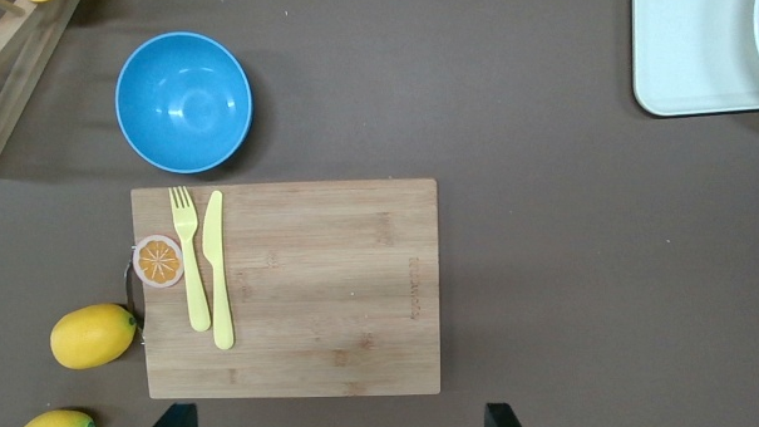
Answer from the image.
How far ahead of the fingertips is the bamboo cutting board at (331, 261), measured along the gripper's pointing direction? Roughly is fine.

36 centimetres

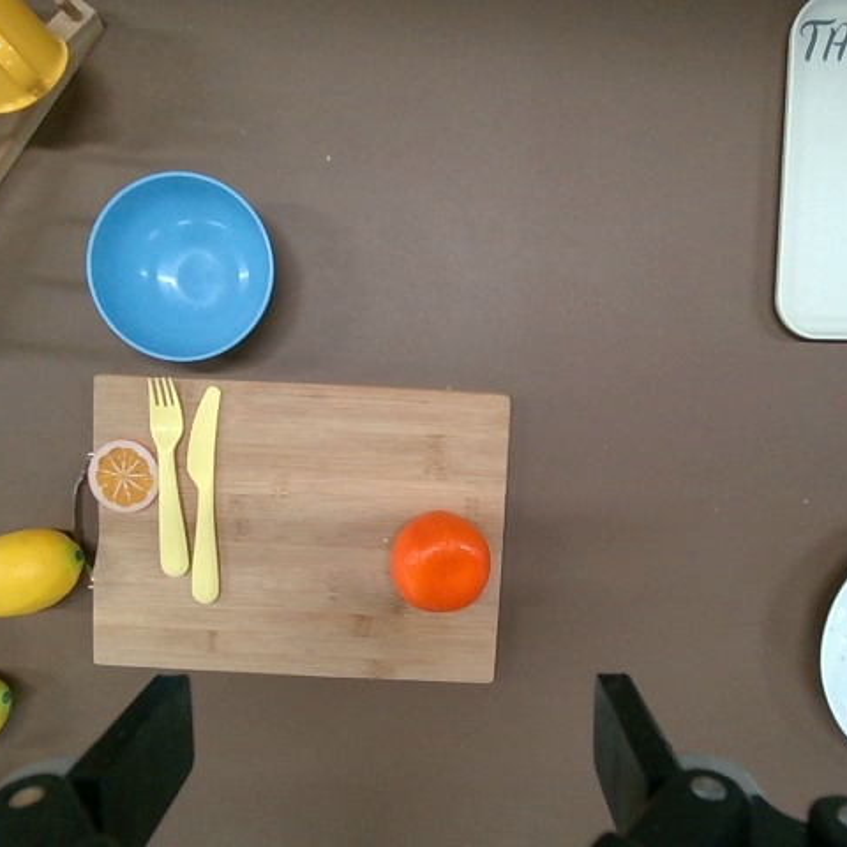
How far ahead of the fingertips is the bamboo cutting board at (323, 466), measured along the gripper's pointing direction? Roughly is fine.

38 centimetres

